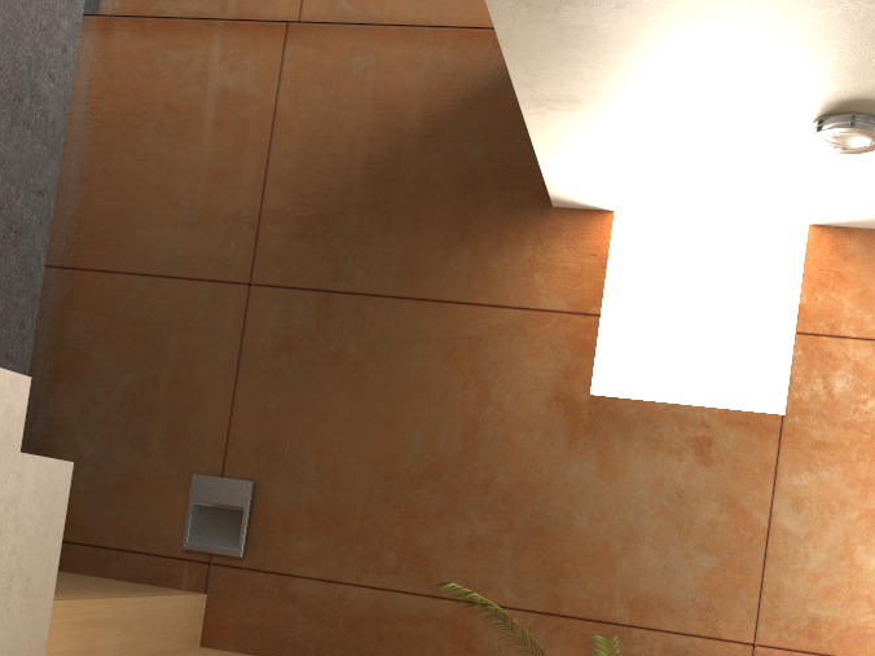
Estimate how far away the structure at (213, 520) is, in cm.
395.8
